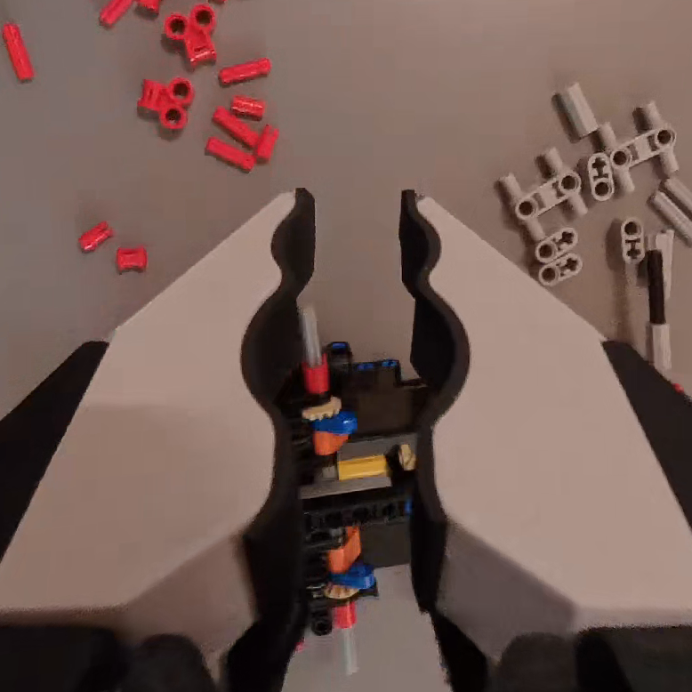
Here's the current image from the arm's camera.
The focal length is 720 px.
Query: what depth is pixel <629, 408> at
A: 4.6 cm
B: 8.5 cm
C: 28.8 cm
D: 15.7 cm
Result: B
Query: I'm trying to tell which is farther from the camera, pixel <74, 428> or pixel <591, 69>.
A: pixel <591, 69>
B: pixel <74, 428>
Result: A
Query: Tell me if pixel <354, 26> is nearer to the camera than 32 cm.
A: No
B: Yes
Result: B
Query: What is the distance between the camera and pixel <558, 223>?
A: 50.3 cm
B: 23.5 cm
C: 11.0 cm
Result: B
